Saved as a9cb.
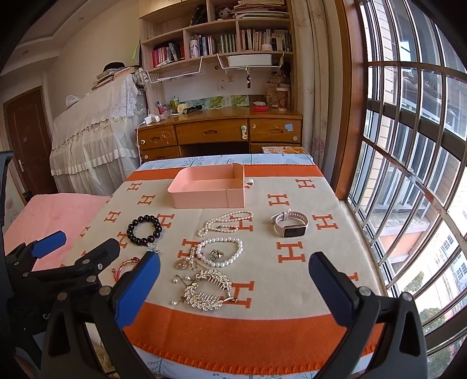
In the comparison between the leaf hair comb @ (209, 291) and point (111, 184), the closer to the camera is the leaf hair comb @ (209, 291).
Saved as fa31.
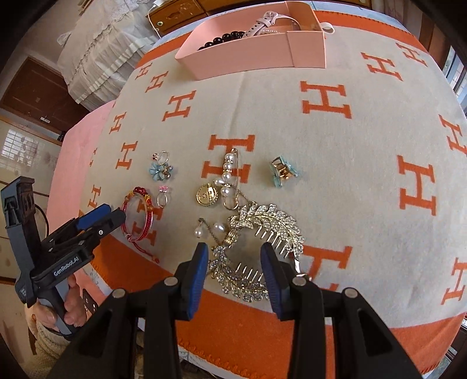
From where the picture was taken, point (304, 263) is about 116 millimeters away.
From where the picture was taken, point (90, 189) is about 270 millimeters away.
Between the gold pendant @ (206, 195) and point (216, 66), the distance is 158 millimeters.
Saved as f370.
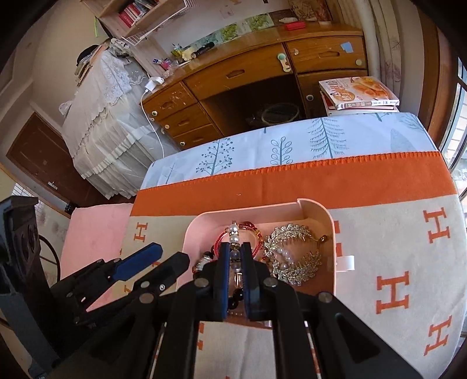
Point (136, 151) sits 1097 millimeters from the camera.
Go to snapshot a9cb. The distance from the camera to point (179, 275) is 265 millimeters.
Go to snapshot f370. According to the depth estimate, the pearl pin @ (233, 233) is 138 millimeters from the camera.
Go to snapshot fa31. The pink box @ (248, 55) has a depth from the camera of 146 millimeters.
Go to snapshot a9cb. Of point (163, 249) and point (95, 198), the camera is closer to point (163, 249).
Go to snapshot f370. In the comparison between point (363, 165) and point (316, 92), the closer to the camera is point (363, 165).
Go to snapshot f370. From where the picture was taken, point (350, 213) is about 183 millimeters away.
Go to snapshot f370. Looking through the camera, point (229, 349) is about 168 millimeters away.
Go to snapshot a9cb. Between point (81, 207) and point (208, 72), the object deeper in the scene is point (208, 72).
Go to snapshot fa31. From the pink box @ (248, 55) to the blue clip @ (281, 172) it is 141 millimeters.
